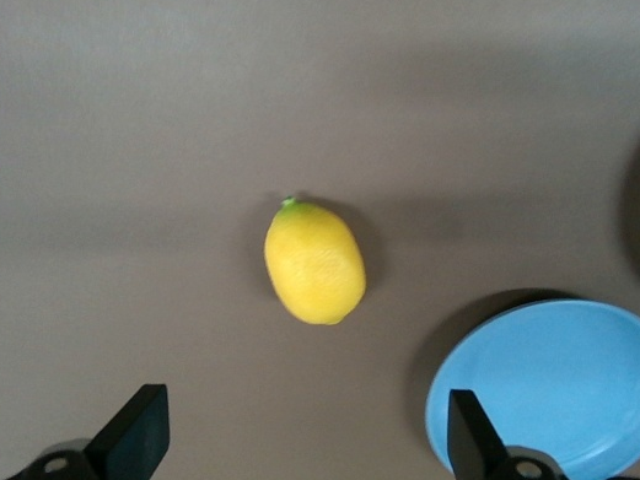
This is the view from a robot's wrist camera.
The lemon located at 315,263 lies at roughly 0.308 m from the camera.
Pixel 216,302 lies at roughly 0.385 m from the camera.
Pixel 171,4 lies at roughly 0.306 m from the camera.
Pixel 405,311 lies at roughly 0.381 m from the camera.
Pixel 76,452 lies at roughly 0.116 m from the camera.
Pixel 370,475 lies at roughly 0.445 m from the camera.
